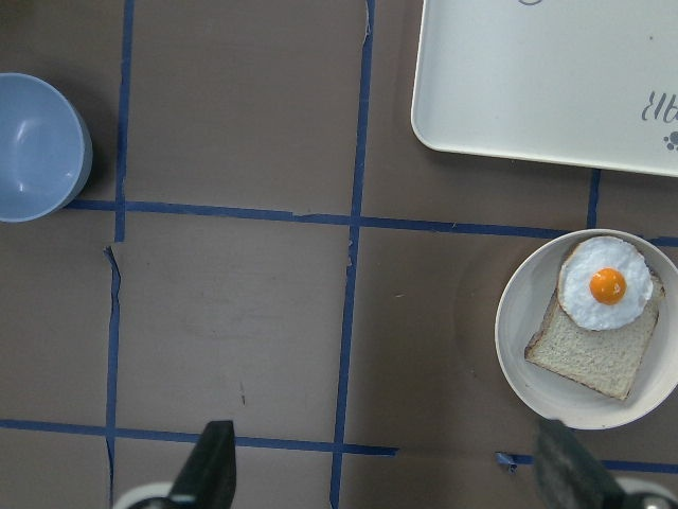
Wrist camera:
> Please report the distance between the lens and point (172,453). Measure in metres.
It's 0.520 metres away.
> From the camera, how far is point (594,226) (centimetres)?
50.1 centimetres from the camera.
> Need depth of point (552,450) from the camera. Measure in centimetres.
It's about 13.3 centimetres away.
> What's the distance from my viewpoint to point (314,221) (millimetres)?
I'd say 503 millimetres.
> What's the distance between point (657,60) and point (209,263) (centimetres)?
49.7 centimetres or so.
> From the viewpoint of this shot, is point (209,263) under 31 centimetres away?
nope
